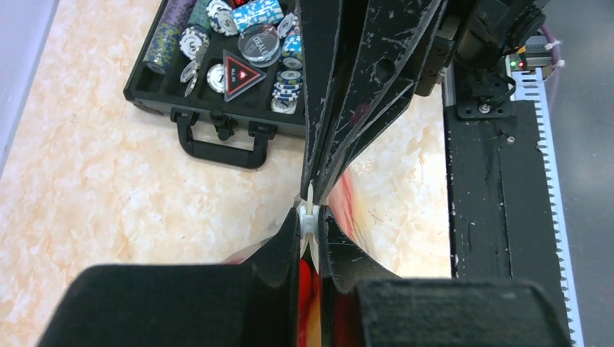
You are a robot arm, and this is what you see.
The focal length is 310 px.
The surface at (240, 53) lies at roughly 44.7 cm from the camera.
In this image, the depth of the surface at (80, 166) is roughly 49.8 cm.
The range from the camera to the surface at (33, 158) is 51.5 cm.
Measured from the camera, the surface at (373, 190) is 42.3 cm away.
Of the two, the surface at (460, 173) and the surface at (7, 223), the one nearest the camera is the surface at (460, 173).
